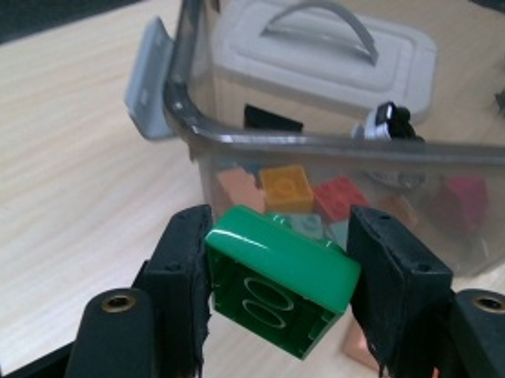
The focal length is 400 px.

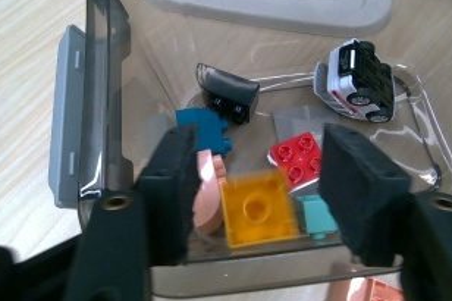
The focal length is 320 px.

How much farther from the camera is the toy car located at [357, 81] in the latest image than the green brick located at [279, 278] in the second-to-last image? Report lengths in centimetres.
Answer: 11.7 centimeters
